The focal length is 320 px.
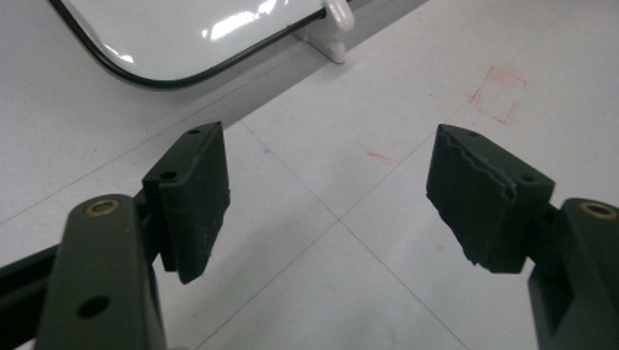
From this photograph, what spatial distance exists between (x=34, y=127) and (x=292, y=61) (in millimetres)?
140

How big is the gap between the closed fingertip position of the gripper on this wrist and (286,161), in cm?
5.2

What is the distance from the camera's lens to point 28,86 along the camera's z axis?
0.555 feet

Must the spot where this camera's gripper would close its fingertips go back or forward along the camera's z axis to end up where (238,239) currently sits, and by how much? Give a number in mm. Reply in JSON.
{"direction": "forward", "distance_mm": 29}

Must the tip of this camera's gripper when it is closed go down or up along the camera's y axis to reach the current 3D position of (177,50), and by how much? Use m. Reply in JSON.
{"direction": "up", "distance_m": 0.049}

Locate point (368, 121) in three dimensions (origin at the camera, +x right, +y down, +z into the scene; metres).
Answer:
(0.032, -0.029, 0.175)

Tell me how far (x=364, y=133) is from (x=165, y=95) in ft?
0.364

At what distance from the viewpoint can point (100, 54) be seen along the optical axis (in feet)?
0.398

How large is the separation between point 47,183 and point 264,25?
12.5cm

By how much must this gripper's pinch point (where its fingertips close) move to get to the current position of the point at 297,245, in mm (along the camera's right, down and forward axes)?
(-10, 35, 30)

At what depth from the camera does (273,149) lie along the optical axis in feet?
0.526

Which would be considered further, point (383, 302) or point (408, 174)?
point (408, 174)

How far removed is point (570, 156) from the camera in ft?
0.577

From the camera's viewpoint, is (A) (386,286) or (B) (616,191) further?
(B) (616,191)

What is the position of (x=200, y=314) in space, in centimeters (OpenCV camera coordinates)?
(-4.2, 5.3, 12.1)

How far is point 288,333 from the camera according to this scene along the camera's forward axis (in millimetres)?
120

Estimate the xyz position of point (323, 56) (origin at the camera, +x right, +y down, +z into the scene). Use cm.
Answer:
(0.9, -7.5, 19.8)

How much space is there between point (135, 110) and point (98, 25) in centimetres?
5.5

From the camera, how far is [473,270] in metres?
0.139

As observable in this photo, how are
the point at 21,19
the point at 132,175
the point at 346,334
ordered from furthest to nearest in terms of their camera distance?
the point at 21,19, the point at 132,175, the point at 346,334

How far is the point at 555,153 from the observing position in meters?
0.176

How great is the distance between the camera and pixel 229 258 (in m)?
0.132

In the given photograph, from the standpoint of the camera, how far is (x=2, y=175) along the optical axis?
0.472ft

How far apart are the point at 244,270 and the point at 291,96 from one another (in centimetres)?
9.7

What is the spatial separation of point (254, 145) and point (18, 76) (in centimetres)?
13.7

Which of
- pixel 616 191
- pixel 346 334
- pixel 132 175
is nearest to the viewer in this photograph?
pixel 346 334
